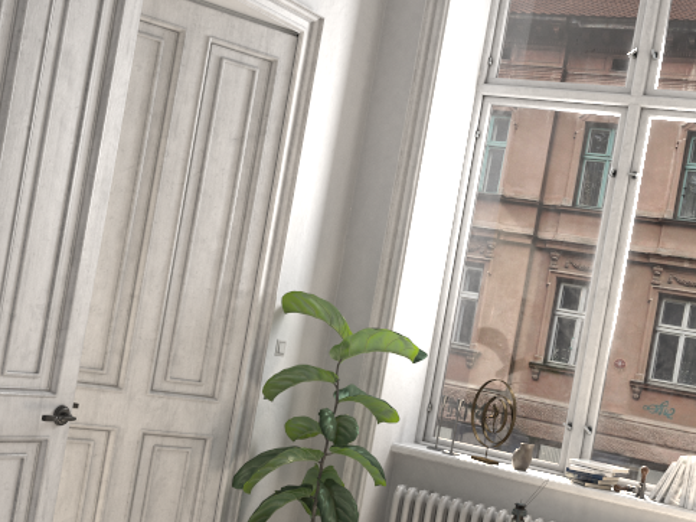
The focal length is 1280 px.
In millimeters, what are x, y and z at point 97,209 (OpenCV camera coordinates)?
(-976, -197, 5048)

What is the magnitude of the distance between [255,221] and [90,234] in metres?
1.12

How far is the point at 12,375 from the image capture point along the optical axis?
4.78m

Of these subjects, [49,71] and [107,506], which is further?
[107,506]

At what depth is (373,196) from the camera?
6577mm

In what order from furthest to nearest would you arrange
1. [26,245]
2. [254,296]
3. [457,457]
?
1. [457,457]
2. [254,296]
3. [26,245]

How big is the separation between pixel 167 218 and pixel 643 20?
2.61 m

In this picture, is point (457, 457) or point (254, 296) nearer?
point (254, 296)

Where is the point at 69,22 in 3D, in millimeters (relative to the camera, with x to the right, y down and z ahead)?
(-1027, -879, 4831)

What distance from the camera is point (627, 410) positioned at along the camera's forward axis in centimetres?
629

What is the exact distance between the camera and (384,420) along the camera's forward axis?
6.24 m

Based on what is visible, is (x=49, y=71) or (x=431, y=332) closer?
(x=49, y=71)

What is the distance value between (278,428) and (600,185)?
2045 mm

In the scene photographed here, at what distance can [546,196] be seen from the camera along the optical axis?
21.8 feet

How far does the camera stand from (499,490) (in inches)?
249

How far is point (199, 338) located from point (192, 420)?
0.38 metres

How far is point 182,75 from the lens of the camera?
571cm

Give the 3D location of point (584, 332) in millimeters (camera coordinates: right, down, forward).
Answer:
(1200, 362, 6434)

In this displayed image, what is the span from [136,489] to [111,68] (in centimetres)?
191

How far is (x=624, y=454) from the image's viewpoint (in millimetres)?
6267

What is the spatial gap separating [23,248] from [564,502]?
2.91m

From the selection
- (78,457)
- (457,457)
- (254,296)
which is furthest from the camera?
(457,457)

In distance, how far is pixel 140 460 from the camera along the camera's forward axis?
5.74 metres
